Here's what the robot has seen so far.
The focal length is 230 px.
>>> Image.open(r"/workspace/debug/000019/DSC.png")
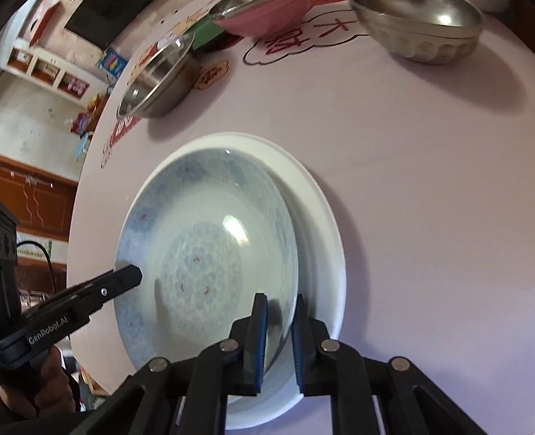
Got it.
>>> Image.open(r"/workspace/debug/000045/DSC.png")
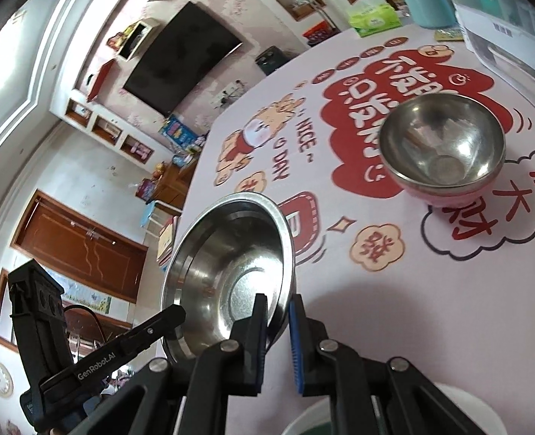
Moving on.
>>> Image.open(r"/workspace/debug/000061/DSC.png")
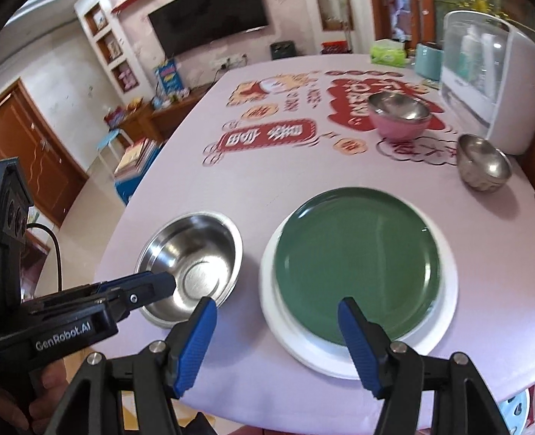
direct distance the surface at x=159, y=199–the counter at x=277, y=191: 24.1 centimetres
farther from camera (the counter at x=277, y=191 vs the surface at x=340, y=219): the counter at x=277, y=191
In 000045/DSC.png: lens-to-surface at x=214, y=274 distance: 21.1 centimetres
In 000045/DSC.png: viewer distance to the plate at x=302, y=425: 14.1 centimetres
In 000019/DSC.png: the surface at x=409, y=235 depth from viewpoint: 11.1 centimetres
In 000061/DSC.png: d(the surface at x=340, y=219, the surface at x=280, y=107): 40.6 centimetres
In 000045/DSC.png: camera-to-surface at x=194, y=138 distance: 227.9 centimetres
